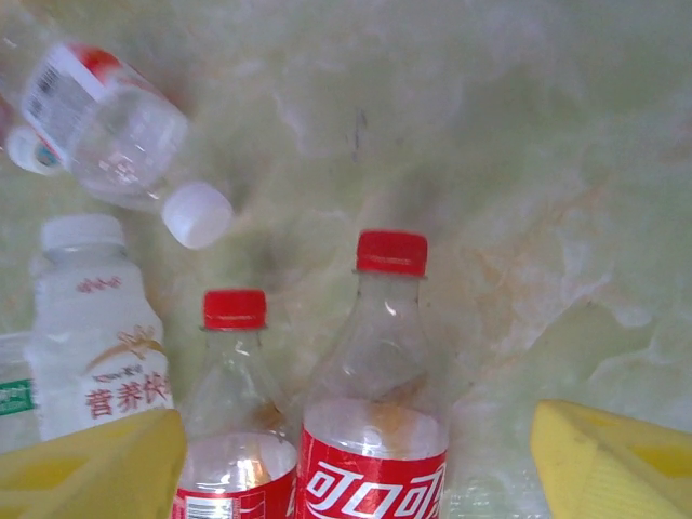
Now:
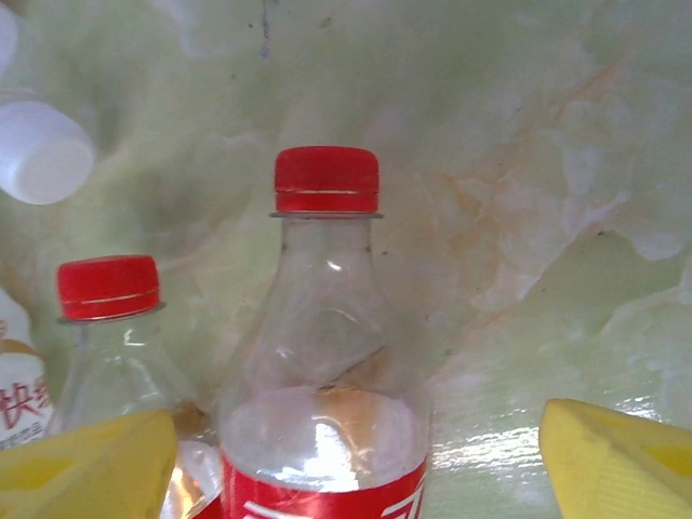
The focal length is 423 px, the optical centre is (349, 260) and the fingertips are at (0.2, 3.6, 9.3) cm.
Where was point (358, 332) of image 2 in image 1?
[403, 361]
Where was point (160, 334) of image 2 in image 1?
[260, 348]
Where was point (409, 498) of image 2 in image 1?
[430, 476]
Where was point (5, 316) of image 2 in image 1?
[153, 323]
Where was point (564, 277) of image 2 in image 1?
[562, 334]
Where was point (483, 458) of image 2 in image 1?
[493, 470]
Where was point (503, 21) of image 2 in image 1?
[522, 149]
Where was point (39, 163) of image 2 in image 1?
[202, 223]
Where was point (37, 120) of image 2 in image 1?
[205, 196]
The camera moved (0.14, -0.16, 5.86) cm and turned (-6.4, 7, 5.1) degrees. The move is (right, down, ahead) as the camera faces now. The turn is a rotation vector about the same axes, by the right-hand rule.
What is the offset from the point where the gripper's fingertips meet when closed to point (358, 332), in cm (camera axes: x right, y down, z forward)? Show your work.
Match in image 1: (403, 361)
Lens distortion: small
Without the rotation = (403, 361) rotated by (6.4, -7, -5.1) degrees = (357, 309)
Parallax in y = 309 - 332 = -23 px
Pixels from centre = 309 - 260 = 49 px
Depth = (focal length * move down - pixels from centre * move ahead) / parallax = (423 * (-0.16) - 49 * 5.86) / (-23) = (-67.68 - 287.14) / (-23) = -354.82 / (-23) = 15.4 cm
Right of the camera = (x - centre x) * depth / focal length = (358 - 349) * 15.4 / 423 = 0.3 cm
Down from the camera = (y - centre y) * depth / focal length = (332 - 260) * 15.4 / 423 = 2.6 cm
From the fingertips = (right, down, depth) - fingertips = (0.3, 2.6, 15.4) - (0.2, 3.6, 9.3) = (0.1, -1.0, 6.1) cm
Between the fingers? no
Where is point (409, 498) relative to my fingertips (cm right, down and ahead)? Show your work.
Match in image 1: (430, 476)
Lens distortion: small
Without the rotation = (430, 476) rotated by (6.4, -7, -5.1) degrees = (390, 411)
Parallax in y = 411 - 498 = -87 px
Pixels from centre = 411 - 260 = 151 px
Depth = (focal length * move down - pixels from centre * move ahead) / parallax = (423 * (-0.16) - 151 * 5.86) / (-87) = (-67.68 - 884.86) / (-87) = -952.54 / (-87) = 10.9 cm
Right of the camera = (x - centre x) * depth / focal length = (409 - 349) * 10.9 / 423 = 1.5 cm
Down from the camera = (y - centre y) * depth / focal length = (498 - 260) * 10.9 / 423 = 6.1 cm
From the fingertips = (right, down, depth) - fingertips = (1.5, 6.1, 10.9) - (0.2, 3.6, 9.3) = (1.3, 2.5, 1.6) cm
Between the fingers? no
